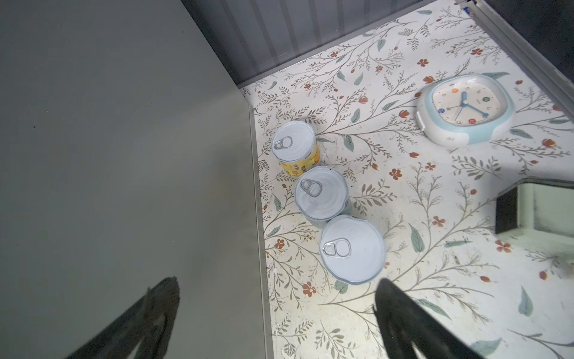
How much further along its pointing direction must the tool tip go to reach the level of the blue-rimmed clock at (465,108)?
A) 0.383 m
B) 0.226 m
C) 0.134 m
B)
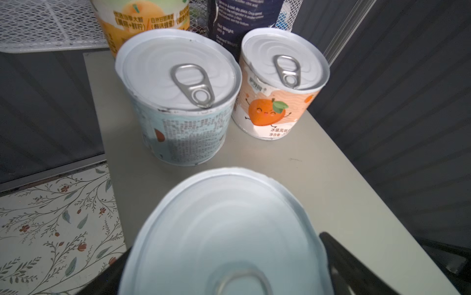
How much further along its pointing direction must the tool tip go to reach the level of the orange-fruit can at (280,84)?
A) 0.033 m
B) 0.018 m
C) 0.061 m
C)
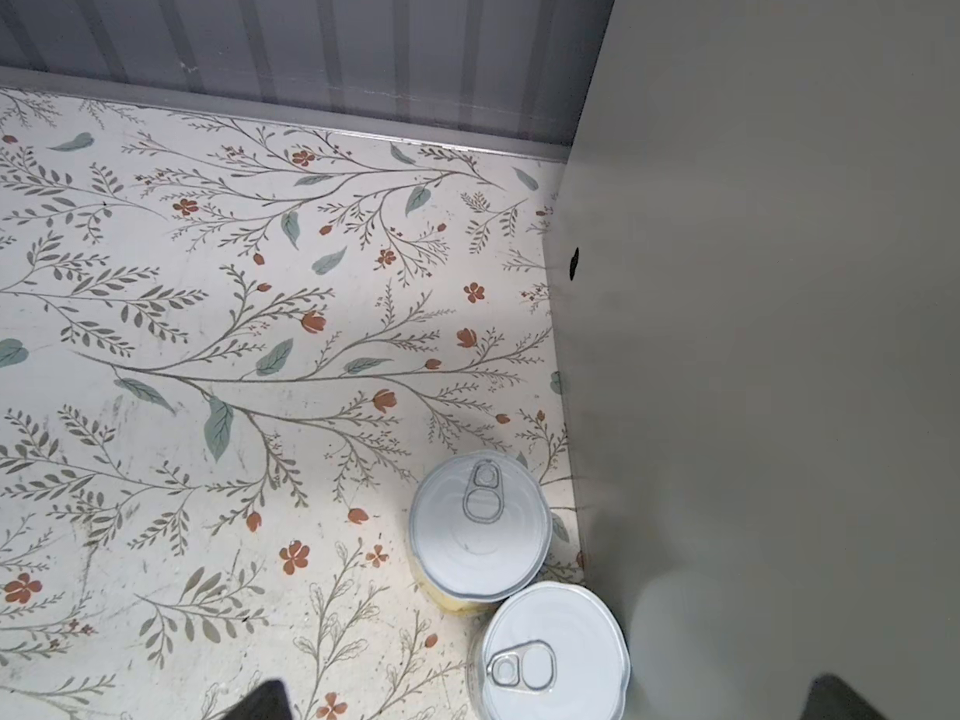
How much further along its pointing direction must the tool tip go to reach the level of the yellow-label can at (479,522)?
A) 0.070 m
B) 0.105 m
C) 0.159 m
C)
